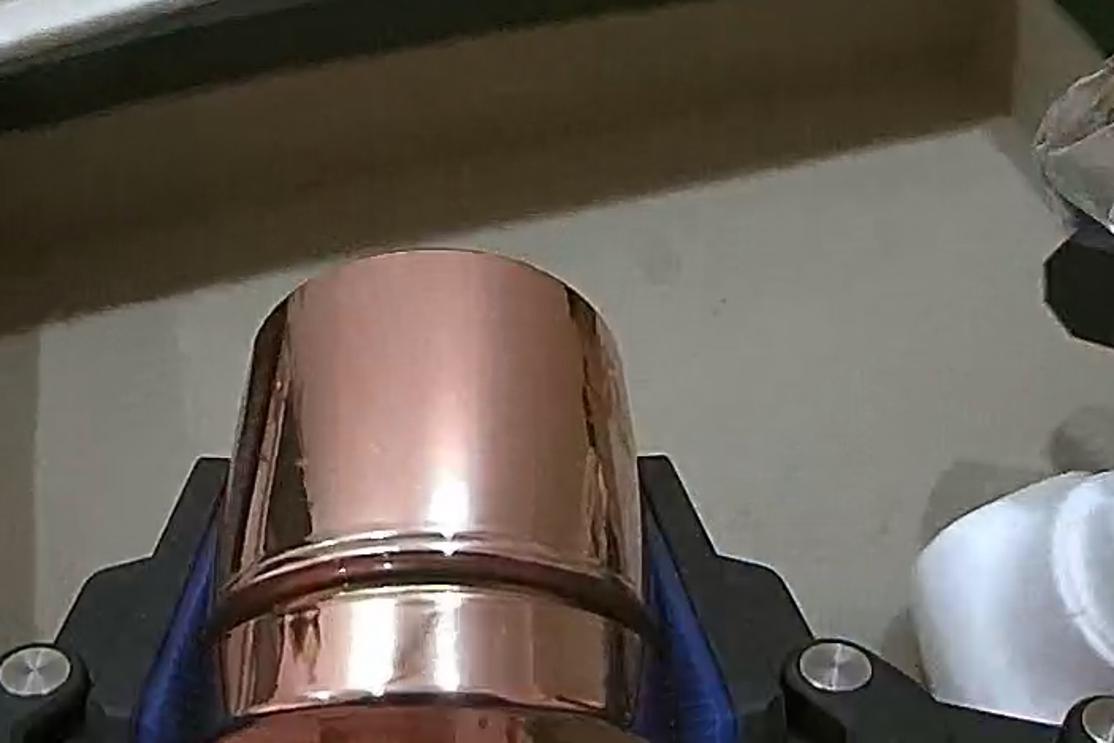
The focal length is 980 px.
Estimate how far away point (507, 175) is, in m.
0.222
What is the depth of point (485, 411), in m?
0.080
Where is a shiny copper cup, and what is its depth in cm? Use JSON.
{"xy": [433, 623], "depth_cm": 6.7}
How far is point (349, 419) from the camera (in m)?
0.080
